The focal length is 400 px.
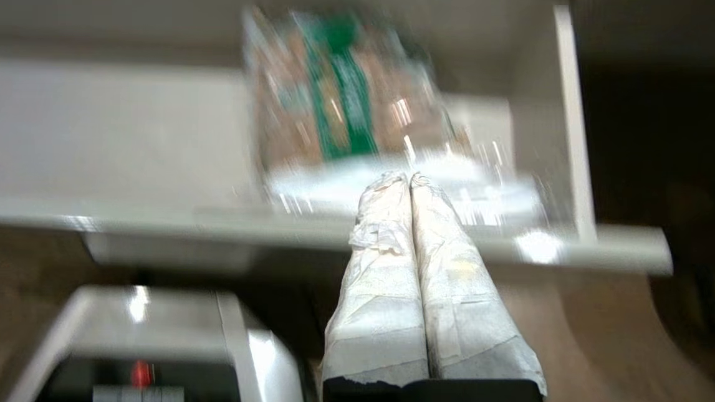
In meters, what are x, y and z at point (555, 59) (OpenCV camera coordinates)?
(0.207, -0.147, 0.412)

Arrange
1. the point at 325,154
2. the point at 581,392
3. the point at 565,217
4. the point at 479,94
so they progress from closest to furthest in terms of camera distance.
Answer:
the point at 565,217, the point at 325,154, the point at 479,94, the point at 581,392

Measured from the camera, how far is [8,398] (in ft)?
1.888

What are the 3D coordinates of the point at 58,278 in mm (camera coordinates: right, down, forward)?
(-657, 172, 896)

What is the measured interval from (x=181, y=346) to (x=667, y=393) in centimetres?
94.3

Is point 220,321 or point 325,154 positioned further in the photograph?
point 220,321

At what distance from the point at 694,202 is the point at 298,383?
38.72 inches

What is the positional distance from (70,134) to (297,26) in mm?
349

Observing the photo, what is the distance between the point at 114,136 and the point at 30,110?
0.131m

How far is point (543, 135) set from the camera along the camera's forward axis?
43.2 cm

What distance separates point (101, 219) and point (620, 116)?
1.138m

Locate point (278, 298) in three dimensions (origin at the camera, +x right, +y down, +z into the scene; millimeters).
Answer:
(-167, 210, 863)

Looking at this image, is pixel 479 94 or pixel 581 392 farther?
pixel 581 392

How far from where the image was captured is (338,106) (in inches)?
19.20

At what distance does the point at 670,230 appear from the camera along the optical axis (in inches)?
35.22

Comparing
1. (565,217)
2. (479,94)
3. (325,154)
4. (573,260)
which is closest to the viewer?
(573,260)

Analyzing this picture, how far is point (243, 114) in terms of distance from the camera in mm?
569

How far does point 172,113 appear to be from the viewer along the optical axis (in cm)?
57.0

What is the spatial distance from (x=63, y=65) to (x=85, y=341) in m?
0.409

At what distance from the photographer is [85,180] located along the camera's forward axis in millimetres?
540

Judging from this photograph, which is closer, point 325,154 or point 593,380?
point 325,154

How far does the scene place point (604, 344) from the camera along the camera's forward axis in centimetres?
80.8

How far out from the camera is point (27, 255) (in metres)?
0.918
